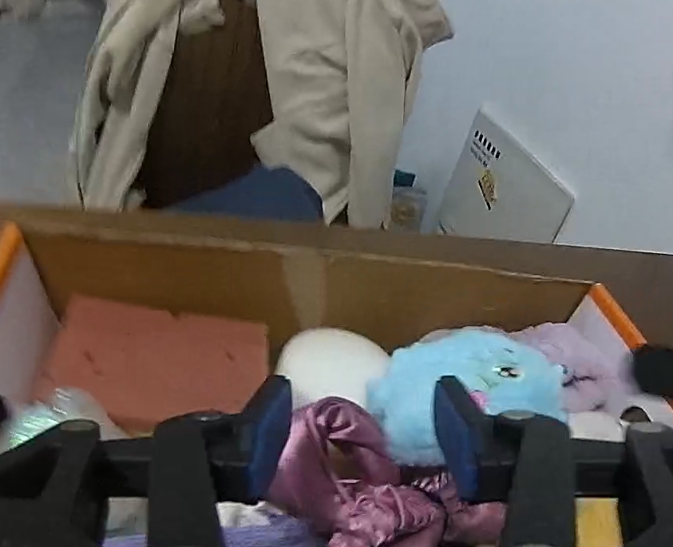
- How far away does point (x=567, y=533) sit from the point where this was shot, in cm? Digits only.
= 6.5
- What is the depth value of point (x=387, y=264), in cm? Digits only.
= 30.5
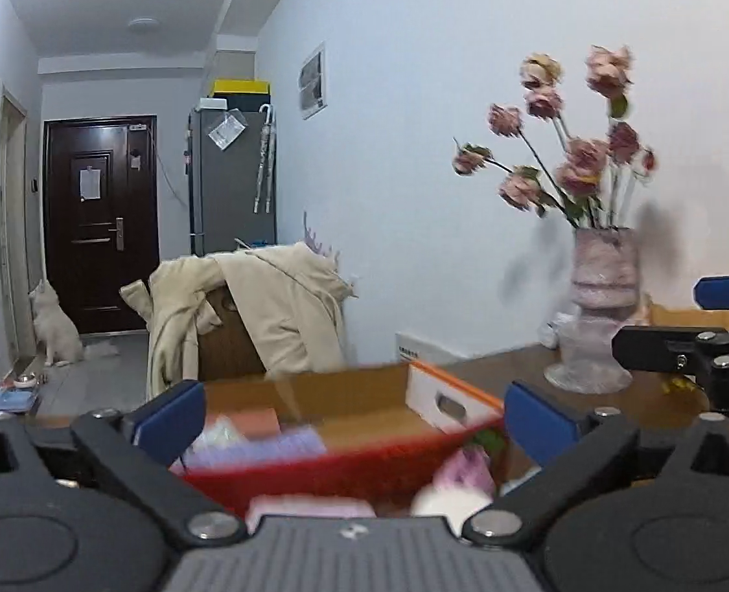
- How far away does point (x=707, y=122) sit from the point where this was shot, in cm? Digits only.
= 64.3
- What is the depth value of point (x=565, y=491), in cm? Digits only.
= 6.6
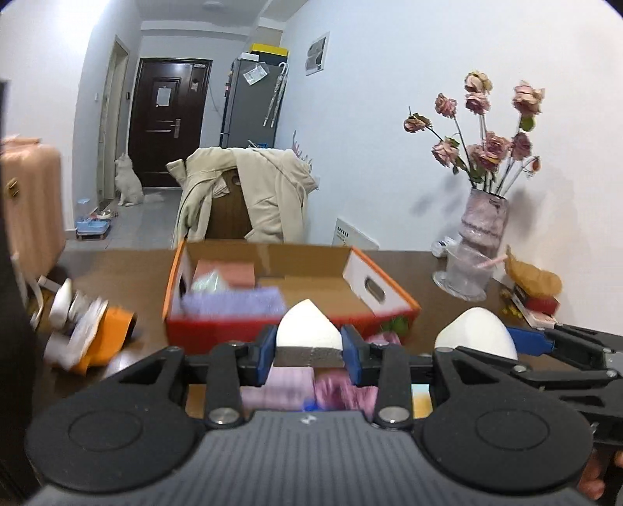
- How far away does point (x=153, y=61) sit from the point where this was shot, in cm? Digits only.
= 311.0
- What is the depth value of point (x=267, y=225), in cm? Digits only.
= 111.1
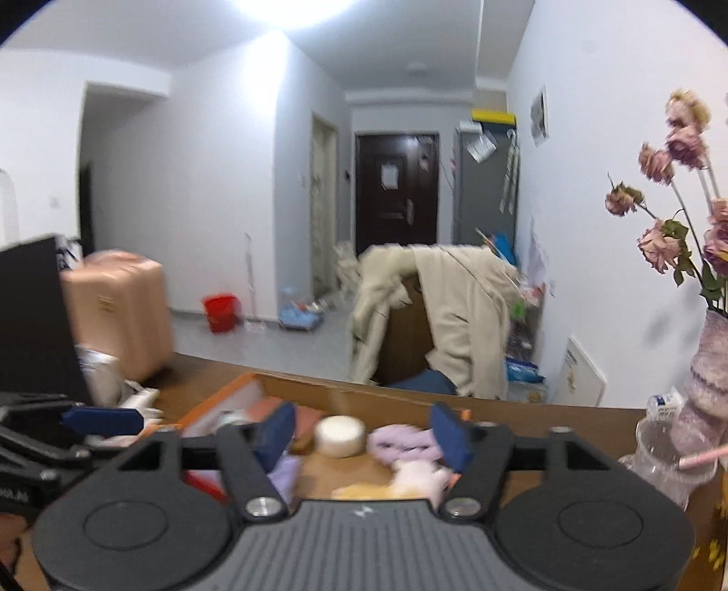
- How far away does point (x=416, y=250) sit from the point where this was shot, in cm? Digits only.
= 105.1
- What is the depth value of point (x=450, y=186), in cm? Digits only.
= 409.9
